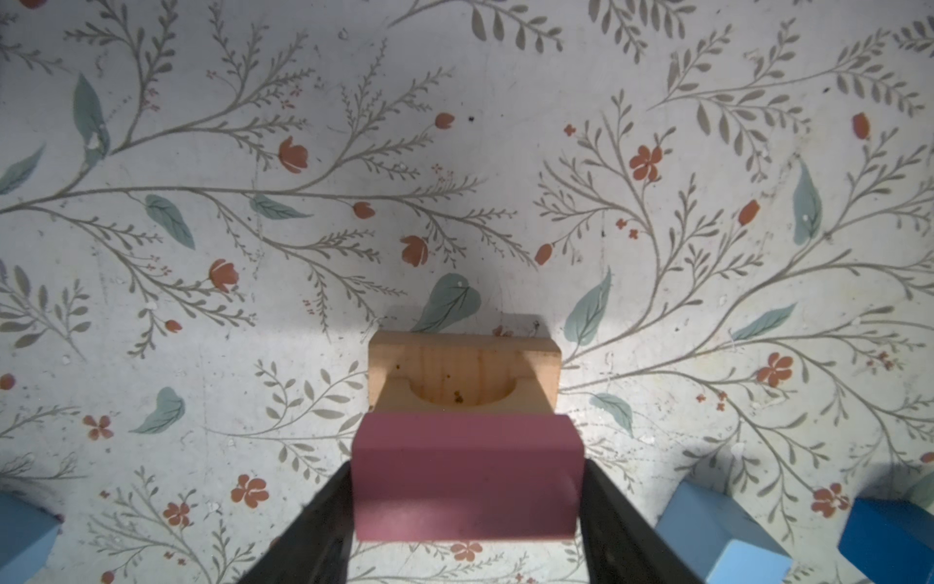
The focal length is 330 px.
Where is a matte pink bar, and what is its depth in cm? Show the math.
Position in the image: (455, 475)
Edges: (351, 476), (582, 476)
Apparent size = 582 − 351 = 231 px
Actual size ≈ 6.0 cm
Distance from the camera = focal length × actual size ÷ apparent size = 330 × 6.0 ÷ 231 = 8.6 cm
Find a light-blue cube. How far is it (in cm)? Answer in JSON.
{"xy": [718, 540], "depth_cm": 13.2}
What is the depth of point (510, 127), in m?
0.125
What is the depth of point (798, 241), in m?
0.137
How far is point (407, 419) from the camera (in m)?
0.092
